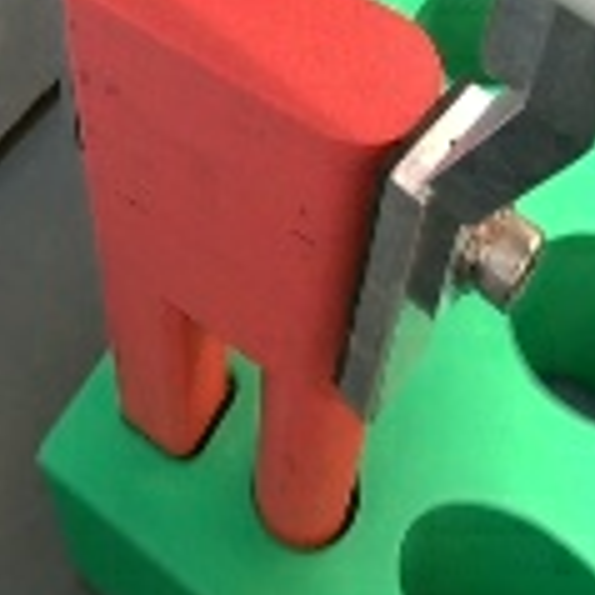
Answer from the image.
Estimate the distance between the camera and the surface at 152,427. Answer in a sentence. Its depth is about 19.6 centimetres.
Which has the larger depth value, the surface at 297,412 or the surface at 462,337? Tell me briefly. The surface at 462,337, I'd say.
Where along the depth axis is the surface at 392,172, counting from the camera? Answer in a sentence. Its depth is about 11.4 centimetres.
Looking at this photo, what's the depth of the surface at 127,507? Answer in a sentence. The depth is 19.4 centimetres.
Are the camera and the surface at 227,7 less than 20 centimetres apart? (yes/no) yes
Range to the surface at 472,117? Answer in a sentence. It's 11.7 centimetres away.
